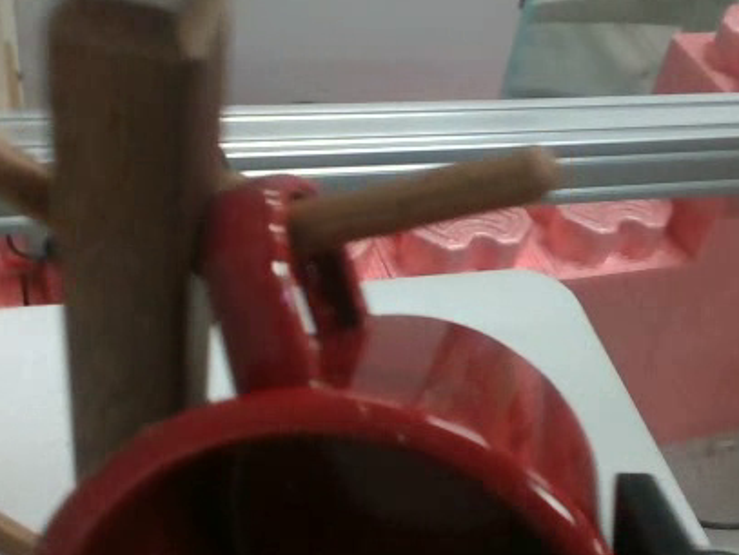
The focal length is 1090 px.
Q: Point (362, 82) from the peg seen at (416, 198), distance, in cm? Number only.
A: 85.4
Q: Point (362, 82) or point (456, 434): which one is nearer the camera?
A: point (456, 434)
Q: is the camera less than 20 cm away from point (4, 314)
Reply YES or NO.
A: NO.
